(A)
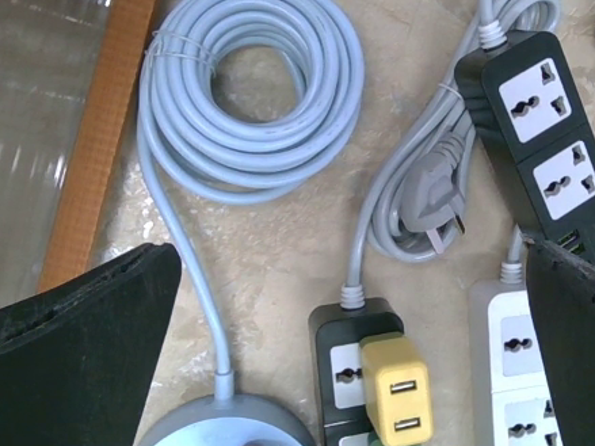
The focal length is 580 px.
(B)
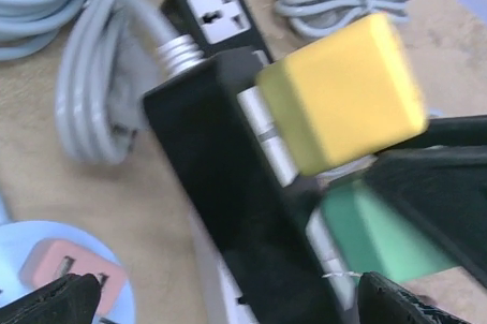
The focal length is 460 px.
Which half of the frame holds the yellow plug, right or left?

Right.

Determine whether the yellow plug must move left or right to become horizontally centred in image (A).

Left.

